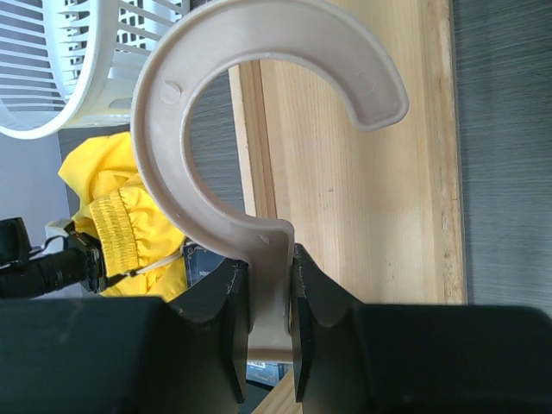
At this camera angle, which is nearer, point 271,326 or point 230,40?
point 230,40

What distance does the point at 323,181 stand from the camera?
0.41 m

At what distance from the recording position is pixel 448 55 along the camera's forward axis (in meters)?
0.28

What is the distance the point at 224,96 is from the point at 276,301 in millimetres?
410

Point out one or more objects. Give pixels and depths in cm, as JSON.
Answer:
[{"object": "shorts", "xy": [112, 172], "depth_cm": 57.0}]

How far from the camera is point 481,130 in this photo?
32.1 centimetres

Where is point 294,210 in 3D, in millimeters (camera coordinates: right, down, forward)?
(22, 5, 438)

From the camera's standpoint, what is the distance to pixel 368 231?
392mm

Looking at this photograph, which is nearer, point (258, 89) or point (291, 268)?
point (291, 268)

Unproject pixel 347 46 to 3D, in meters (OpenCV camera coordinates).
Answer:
(0.019, -0.044, 0.091)

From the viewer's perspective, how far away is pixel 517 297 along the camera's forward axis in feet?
1.07

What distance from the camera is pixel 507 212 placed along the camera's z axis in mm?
320

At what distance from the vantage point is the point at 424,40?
331 mm

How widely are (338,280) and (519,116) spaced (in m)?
0.26

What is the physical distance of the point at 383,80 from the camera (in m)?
0.10

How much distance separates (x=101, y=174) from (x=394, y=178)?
0.48 m

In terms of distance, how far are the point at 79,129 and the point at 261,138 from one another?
1.511ft

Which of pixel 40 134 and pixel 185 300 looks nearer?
pixel 185 300
